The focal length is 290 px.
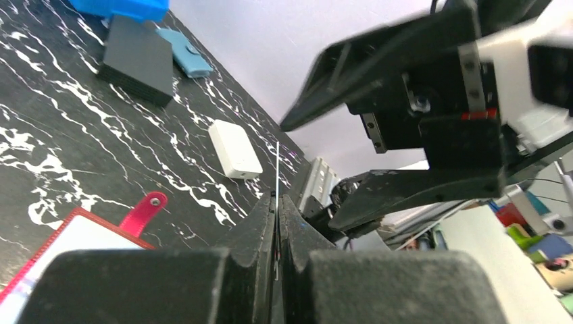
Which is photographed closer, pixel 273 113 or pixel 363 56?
pixel 363 56

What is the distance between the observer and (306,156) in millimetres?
792

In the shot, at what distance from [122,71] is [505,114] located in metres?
0.423

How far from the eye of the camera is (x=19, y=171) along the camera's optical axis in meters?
0.252

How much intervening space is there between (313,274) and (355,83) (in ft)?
0.490

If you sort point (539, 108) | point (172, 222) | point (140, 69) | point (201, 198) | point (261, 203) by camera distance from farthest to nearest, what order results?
point (140, 69)
point (201, 198)
point (172, 222)
point (539, 108)
point (261, 203)

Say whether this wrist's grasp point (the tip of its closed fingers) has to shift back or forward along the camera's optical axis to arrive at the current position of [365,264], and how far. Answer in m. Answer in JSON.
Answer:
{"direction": "back", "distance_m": 0.117}

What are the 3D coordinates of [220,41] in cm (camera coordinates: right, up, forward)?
(-14.6, 29.8, 70.3)

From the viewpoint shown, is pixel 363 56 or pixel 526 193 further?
pixel 526 193

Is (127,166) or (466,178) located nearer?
(466,178)

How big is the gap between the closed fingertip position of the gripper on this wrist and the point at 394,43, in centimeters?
10.7

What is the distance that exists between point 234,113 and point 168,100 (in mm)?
179

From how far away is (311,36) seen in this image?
0.651m

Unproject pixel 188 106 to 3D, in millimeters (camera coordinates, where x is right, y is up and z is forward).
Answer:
(-158, 100, 500)

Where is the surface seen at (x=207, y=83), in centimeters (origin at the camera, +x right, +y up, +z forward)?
(-15.1, 16.6, 59.5)

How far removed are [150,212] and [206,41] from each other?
1.780 feet

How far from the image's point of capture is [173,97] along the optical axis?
1.584 feet

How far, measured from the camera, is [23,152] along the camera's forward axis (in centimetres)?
26.4

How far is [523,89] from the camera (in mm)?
172

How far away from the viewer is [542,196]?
74.8cm

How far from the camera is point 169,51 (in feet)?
1.672

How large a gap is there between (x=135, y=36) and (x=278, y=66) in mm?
325

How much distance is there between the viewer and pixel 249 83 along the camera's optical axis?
0.726 metres

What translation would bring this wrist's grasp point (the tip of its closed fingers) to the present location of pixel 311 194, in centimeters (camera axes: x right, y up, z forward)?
(6.8, -4.6, 49.1)

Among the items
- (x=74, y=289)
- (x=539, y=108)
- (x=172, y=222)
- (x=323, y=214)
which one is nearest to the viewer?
(x=74, y=289)

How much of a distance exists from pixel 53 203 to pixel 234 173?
24.0 centimetres

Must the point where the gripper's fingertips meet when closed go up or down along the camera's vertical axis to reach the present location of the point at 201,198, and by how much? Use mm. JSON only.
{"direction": "down", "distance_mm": 27}
